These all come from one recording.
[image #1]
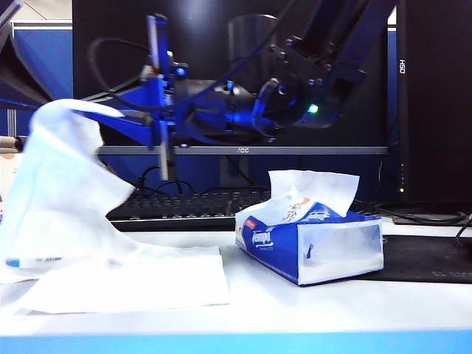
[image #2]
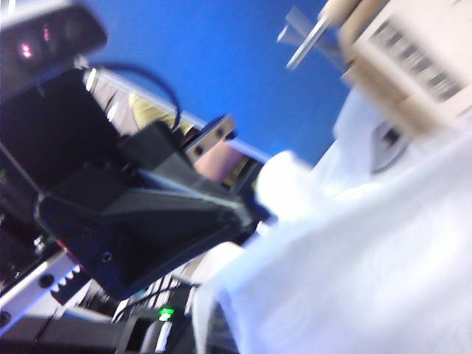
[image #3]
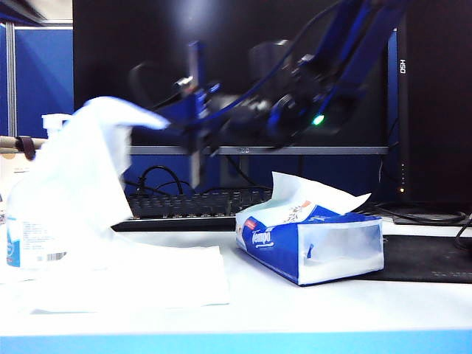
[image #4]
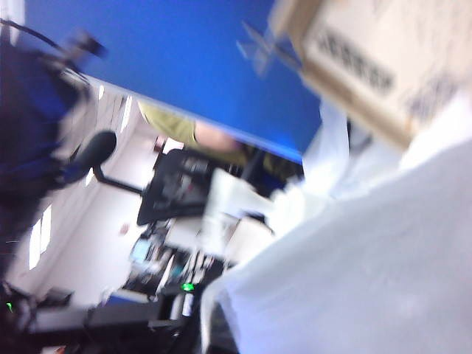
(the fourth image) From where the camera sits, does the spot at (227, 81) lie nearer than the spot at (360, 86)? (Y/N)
N
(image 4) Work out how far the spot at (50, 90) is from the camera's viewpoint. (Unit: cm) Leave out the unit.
20.2
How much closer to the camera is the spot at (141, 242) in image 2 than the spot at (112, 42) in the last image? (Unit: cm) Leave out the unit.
28.8
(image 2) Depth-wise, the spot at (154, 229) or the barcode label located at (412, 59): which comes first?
spot at (154, 229)
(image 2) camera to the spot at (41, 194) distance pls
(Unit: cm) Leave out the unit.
14.4
